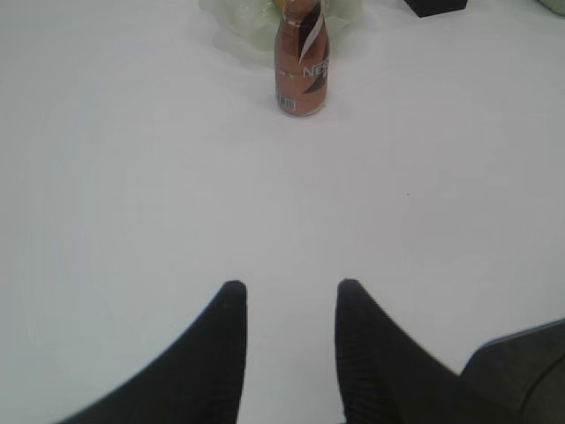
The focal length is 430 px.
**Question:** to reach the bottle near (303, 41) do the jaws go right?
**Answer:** yes

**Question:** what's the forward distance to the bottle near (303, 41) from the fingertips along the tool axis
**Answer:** 34.4 cm

